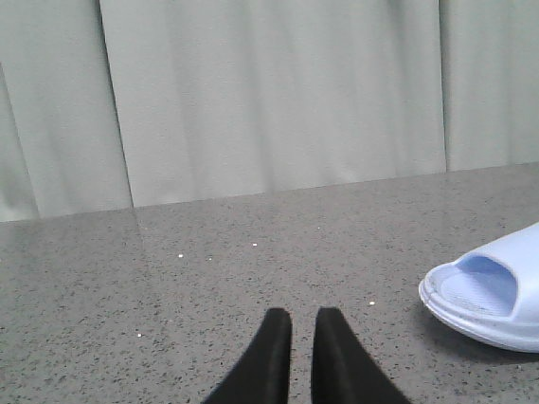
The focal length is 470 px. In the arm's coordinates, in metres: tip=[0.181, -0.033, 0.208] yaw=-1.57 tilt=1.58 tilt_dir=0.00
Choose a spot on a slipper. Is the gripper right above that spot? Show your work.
Slipper: pixel (527, 293)
Where the gripper would land: below the image
Error right in the image ≈ 0.120 m
Error up in the image ≈ 0.131 m
Image right, in the arm's axes = (cos(yaw), sin(yaw)) = (cos(-1.57), sin(-1.57)) = (0.001, -1.000)
Image up, in the arm's axes = (-sin(yaw), cos(yaw)) = (1.000, 0.001)
Move = error right × image right + error up × image up = 0.120 × (0.001, -1.000) + 0.131 × (1.000, 0.001) = (0.131, -0.120) m
Goal = tip + move = (0.181, -0.033) + (0.131, -0.120) = (0.312, -0.153) m
Length of the move = √(0.131² + (-0.120)²) = 0.178 m
Lined up (within 0.02 m)? 0.178 ≥ 0.02, so no
